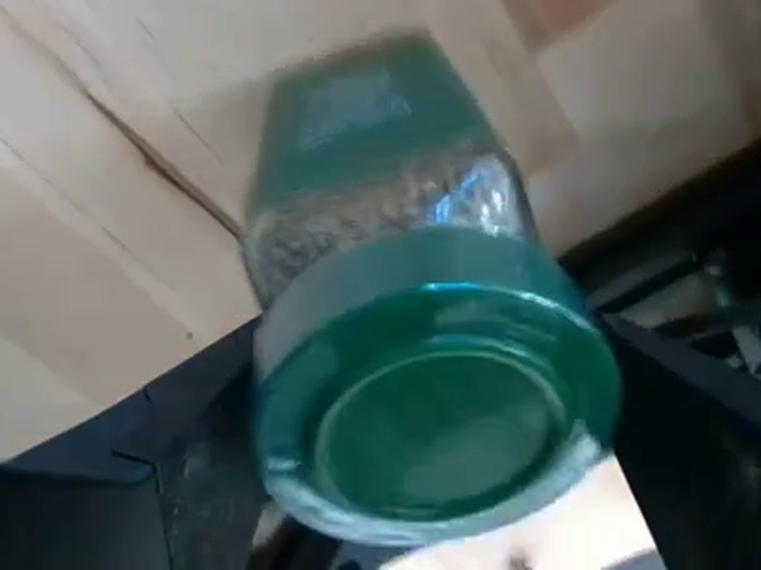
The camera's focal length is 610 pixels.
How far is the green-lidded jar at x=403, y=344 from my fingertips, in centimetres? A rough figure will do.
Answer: 4 cm, roughly.
